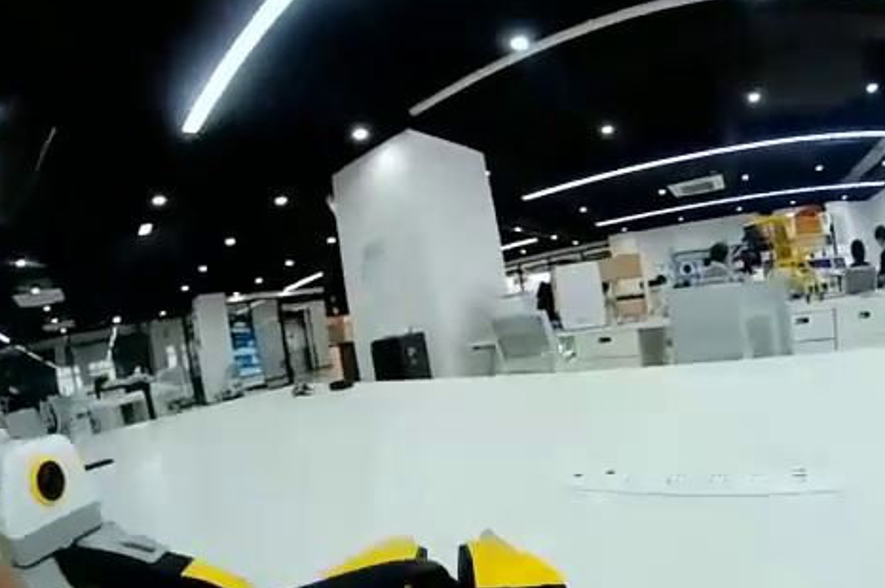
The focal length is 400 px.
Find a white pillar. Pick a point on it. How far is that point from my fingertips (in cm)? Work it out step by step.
Where the fingertips would meet: pixel (473, 513), depth ≈ 12.8 cm
White pillar: pixel (420, 245), depth ≈ 299.0 cm
Forward = object depth − fingertip depth = 299.0 − 12.8 = 286.2 cm
Right of the fingertips ≈ -15.6 cm
Down from the fingertips ≈ -85.3 cm
Straight-line distance = √(forward² + right² + down²) = √(286.2² + (-15.6)² + (-85.3)²) = 299.0 cm
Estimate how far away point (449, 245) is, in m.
3.114
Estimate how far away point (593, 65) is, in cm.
251.4
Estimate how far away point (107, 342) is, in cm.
495.8
